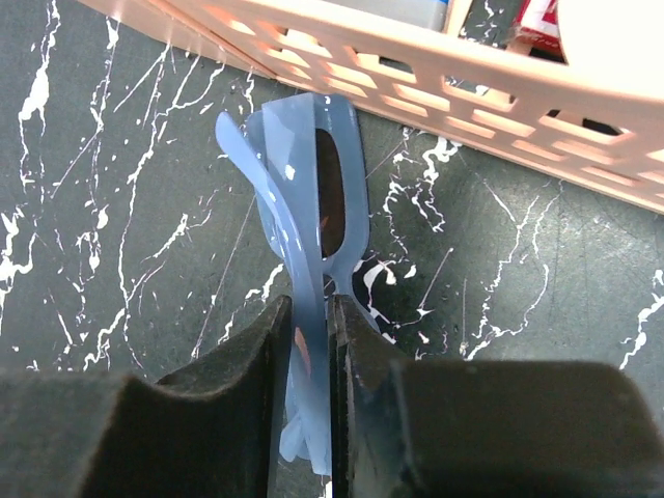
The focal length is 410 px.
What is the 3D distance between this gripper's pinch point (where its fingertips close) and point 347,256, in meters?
0.022

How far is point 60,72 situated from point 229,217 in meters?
0.111

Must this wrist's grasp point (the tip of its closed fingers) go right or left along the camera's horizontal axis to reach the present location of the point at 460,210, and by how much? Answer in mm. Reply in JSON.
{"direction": "right", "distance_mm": 55}

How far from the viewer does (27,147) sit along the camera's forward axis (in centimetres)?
20.4

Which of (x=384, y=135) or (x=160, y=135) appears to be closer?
(x=384, y=135)

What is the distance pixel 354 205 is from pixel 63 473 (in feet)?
0.442

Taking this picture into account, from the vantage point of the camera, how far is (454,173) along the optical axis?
14.8cm

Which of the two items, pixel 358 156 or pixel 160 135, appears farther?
pixel 160 135

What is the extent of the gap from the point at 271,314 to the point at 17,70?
19.2 cm

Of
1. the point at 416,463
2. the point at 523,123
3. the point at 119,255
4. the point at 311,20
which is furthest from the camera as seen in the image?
the point at 119,255

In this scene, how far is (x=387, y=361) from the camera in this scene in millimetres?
82

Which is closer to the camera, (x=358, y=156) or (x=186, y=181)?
(x=358, y=156)

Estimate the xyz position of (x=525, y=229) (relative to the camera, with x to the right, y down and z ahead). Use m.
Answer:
(0.068, -0.008, 0.143)

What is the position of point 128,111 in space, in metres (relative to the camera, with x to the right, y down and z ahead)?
(-0.093, -0.064, 0.183)

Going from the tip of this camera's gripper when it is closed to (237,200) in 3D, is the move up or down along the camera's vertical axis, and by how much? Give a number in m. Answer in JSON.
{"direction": "up", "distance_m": 0.039}

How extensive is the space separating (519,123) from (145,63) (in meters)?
0.158

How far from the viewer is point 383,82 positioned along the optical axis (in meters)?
0.103

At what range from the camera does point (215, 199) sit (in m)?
0.177

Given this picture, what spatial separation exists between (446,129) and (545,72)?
0.244ft

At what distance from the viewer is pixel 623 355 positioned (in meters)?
0.140

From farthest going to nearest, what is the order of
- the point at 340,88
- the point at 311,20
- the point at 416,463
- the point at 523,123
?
1. the point at 340,88
2. the point at 523,123
3. the point at 311,20
4. the point at 416,463

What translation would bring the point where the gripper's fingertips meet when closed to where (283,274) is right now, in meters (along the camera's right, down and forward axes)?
(-0.013, -0.008, 0.024)

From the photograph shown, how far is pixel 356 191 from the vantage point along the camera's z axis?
0.155 m

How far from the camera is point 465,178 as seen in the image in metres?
0.147

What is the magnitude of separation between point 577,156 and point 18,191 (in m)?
0.250

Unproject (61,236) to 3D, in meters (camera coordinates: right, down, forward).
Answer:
(-0.138, -0.009, 0.206)

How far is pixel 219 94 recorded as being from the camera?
16.9 cm
